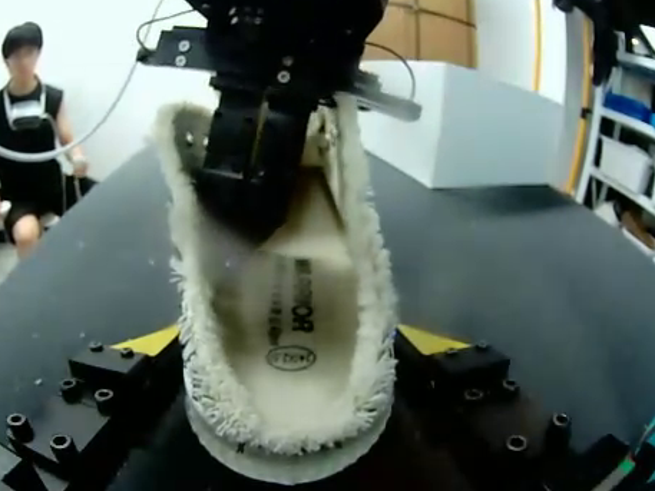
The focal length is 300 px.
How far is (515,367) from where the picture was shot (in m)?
0.124

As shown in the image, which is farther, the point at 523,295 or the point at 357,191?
the point at 523,295

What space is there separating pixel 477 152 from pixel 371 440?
0.347 m

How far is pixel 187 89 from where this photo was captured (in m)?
1.214

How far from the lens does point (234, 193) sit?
13.1cm

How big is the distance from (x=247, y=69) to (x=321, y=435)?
0.435 ft

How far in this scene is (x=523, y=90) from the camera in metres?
0.305

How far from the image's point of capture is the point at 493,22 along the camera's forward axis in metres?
1.111

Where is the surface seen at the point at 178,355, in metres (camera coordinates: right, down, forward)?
(-0.050, 0.039, 0.092)

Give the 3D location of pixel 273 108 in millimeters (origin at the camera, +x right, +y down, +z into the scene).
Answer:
(-22, -59, 120)

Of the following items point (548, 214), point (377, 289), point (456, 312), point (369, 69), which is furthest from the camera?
point (369, 69)

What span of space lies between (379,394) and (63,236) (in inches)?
10.53

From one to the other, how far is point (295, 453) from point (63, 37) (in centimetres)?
193.1

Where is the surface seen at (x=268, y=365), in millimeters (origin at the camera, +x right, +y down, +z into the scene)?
(-20, 43, 100)

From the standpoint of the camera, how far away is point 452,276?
189 millimetres

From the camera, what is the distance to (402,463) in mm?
86

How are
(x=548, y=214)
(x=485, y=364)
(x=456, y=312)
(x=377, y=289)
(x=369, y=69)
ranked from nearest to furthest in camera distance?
1. (x=485, y=364)
2. (x=377, y=289)
3. (x=456, y=312)
4. (x=548, y=214)
5. (x=369, y=69)

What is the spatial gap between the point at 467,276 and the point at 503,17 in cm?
169.3

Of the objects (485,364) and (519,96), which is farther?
(519,96)

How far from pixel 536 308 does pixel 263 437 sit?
0.583ft

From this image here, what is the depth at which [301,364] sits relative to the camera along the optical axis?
10.2 cm

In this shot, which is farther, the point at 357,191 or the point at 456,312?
the point at 456,312

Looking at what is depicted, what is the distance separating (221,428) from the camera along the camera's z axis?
0.230 feet
